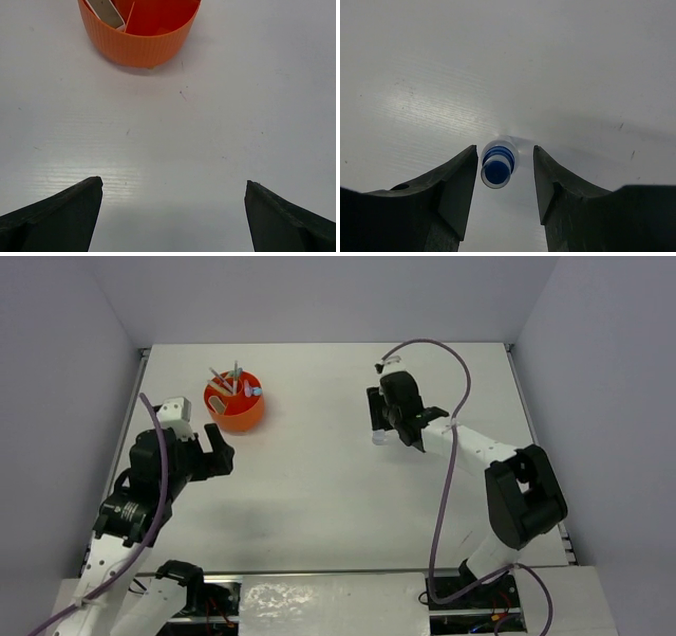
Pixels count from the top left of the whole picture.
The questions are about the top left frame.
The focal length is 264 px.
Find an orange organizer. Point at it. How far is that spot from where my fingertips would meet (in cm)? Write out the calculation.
Where the fingertips would meet: at (171, 185), depth ≈ 14.9 cm
Orange organizer: at (138, 49), depth ≈ 31.4 cm
Forward = object depth − fingertip depth = 31.4 − 14.9 = 16.5 cm
Right of the fingertips ≈ -4.7 cm
Down from the fingertips ≈ -14.4 cm
Straight-line distance = √(forward² + right² + down²) = √(16.5² + (-4.7)² + (-14.4)²) = 22.4 cm
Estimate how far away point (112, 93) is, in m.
0.37
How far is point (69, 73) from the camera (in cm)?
36.0
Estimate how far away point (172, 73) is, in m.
0.40
